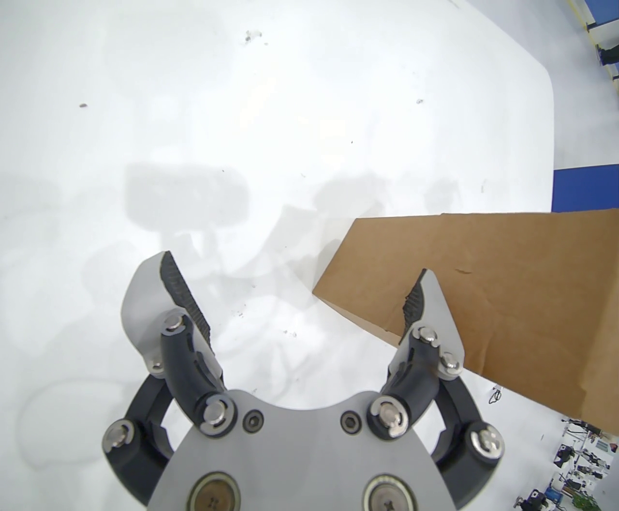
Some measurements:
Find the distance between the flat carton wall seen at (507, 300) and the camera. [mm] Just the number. 93
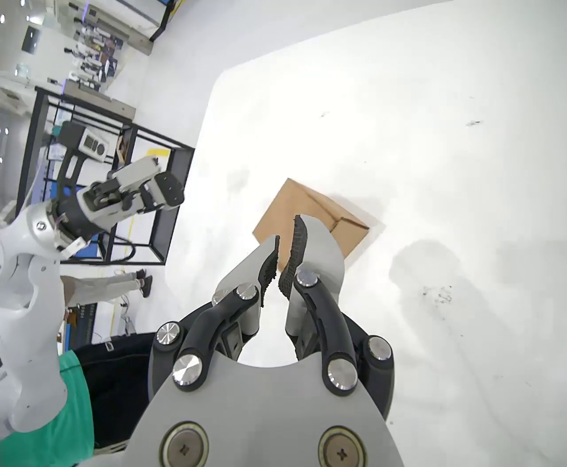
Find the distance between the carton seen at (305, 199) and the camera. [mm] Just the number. 229
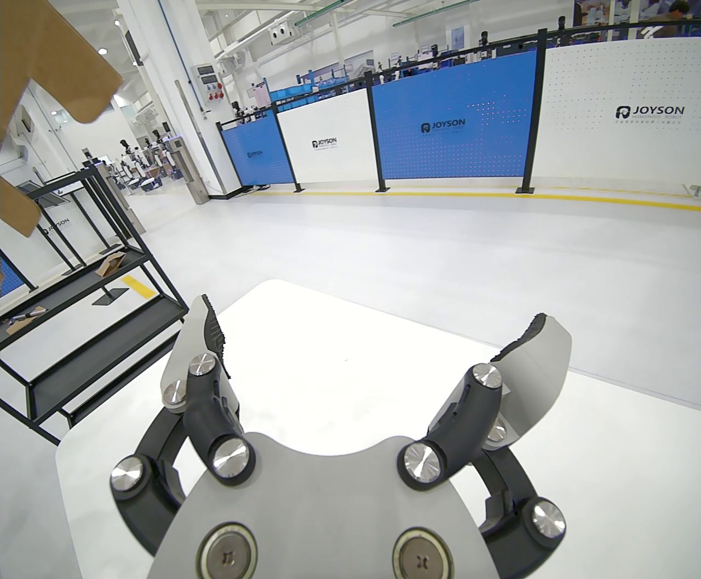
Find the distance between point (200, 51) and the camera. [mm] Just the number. 3208
